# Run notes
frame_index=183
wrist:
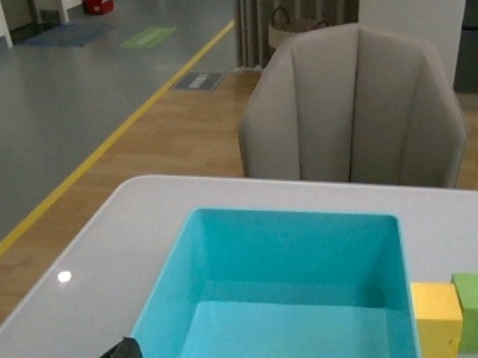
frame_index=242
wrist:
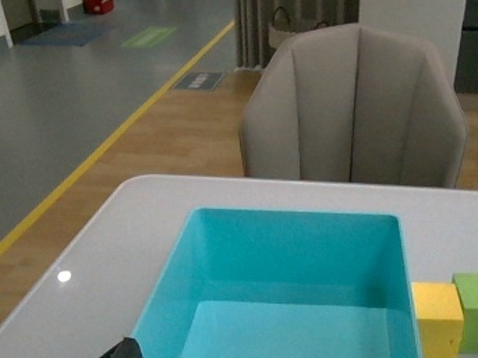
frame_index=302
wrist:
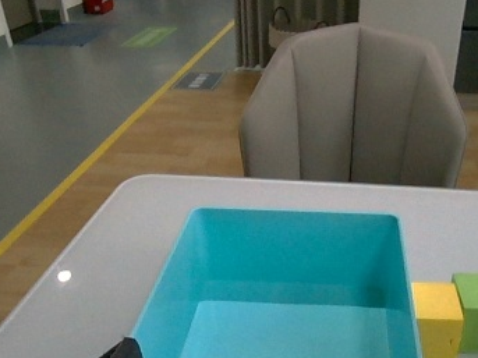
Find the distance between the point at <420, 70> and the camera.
96.6cm
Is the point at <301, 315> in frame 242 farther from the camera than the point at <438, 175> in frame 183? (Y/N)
N
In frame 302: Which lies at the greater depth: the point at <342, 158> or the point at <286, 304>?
The point at <342, 158>
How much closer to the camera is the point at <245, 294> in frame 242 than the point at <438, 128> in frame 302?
29.6cm
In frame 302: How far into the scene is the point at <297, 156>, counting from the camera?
101.7cm
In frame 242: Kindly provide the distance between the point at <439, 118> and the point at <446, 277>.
37.3cm
